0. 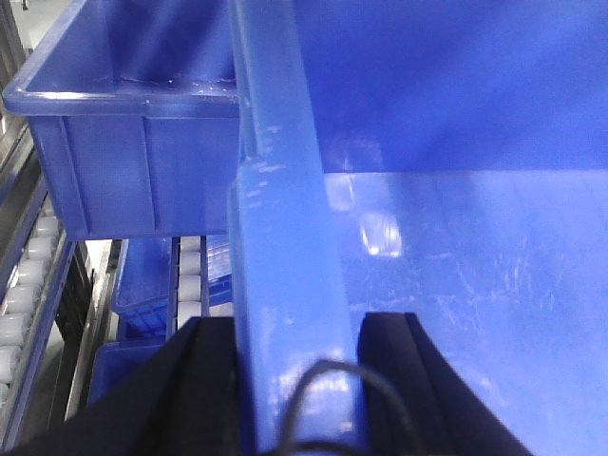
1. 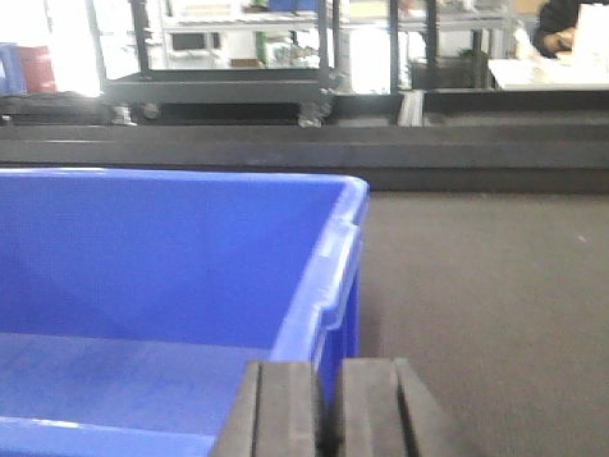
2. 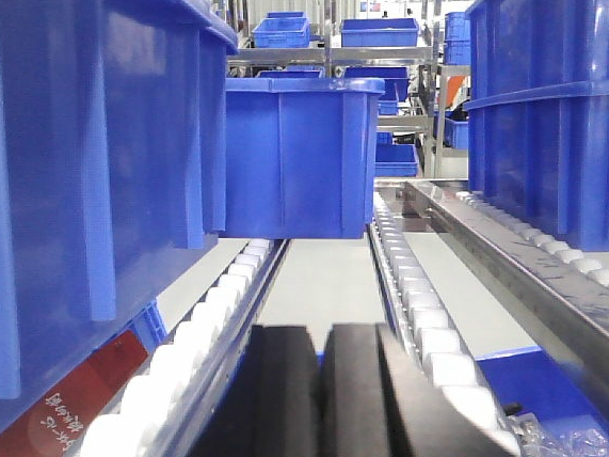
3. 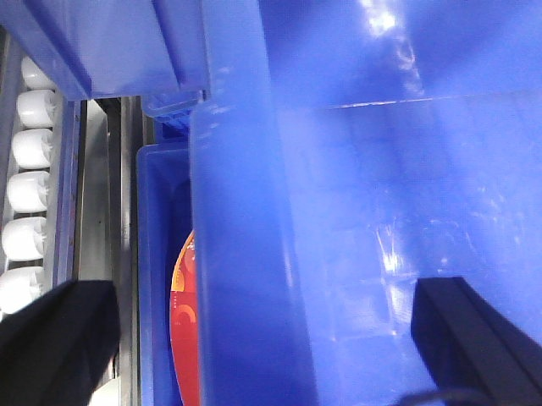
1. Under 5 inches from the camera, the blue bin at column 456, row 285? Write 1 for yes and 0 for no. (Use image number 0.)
0
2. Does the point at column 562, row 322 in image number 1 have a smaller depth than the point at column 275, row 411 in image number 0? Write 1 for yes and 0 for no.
0
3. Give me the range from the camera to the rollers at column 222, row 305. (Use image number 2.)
15.0 inches
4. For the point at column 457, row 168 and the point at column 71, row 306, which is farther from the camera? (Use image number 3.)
the point at column 457, row 168
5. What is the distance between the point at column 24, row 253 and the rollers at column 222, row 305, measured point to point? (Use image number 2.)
7.7 inches
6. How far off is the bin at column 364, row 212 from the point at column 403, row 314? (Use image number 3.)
2.6 inches
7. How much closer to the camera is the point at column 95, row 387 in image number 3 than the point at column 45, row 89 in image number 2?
3.8 inches
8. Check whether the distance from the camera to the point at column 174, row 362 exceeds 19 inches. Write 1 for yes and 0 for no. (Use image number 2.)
0
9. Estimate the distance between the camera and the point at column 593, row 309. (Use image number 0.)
11.7 inches
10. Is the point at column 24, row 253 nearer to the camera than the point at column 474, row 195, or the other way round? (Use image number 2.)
the point at column 24, row 253
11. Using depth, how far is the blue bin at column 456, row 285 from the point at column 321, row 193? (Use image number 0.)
8.5 inches
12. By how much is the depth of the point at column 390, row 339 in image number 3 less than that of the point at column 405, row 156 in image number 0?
2.9 inches
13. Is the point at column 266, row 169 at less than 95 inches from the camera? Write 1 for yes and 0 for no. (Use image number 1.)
1
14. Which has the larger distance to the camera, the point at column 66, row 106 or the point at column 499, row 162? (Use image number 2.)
the point at column 499, row 162
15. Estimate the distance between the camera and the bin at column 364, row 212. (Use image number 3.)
11.0 inches
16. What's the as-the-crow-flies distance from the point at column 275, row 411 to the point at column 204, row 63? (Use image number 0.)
28.6 inches
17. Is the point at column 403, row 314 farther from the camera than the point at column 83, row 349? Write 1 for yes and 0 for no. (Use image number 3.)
1
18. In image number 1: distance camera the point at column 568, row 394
20.2 inches
